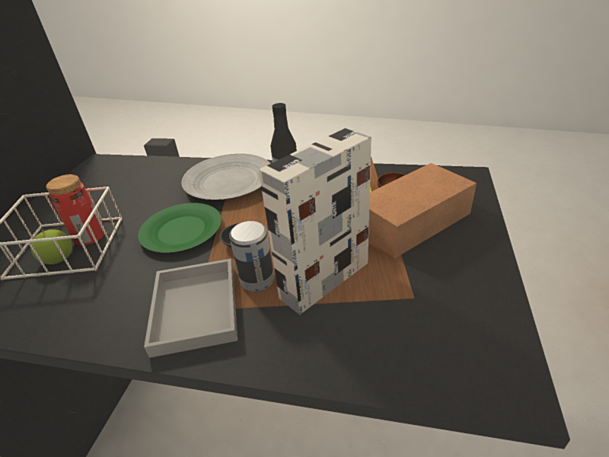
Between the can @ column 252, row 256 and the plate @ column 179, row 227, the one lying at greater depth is the plate.
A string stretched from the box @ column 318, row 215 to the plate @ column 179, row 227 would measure 43.9 centimetres.
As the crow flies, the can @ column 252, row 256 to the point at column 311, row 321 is 15.2 centimetres.
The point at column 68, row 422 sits 127.4 centimetres from the camera.
